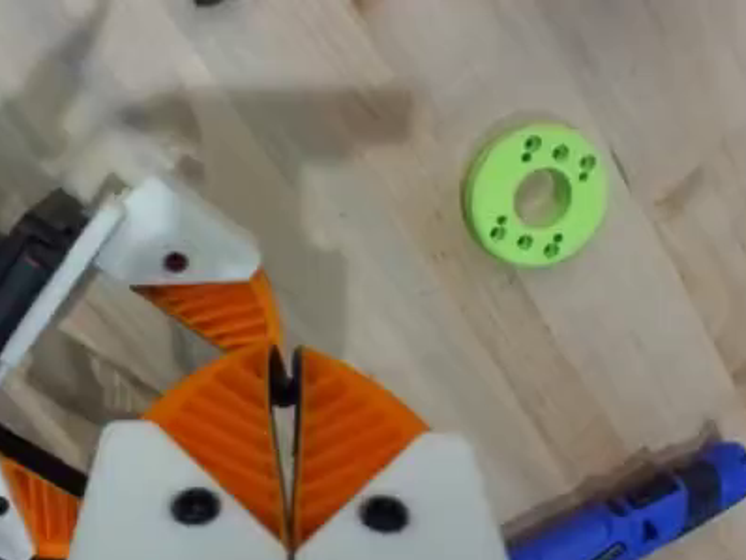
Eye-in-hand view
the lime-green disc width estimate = 9 cm.
